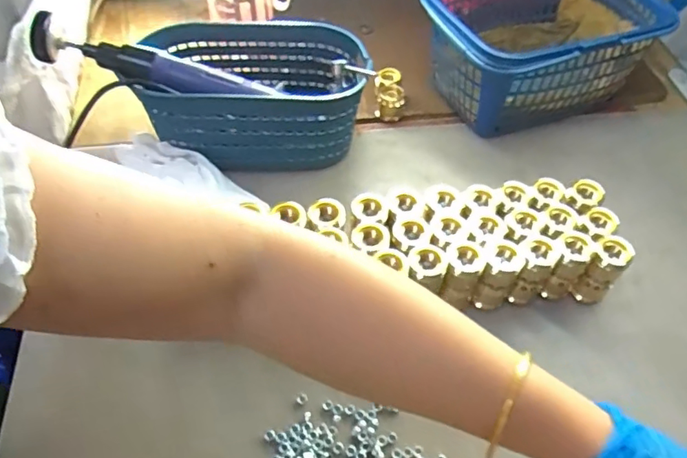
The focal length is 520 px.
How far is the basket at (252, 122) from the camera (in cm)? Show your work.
Edges: (133, 87), (365, 86)
Real span ≈ 24.9 cm
Apparent span = √((365 - 133)² + (87 - 86)²) = 232 px
Depth = focal length × real span / apparent span = 520 × 24.9 / 232 = 55.8 cm
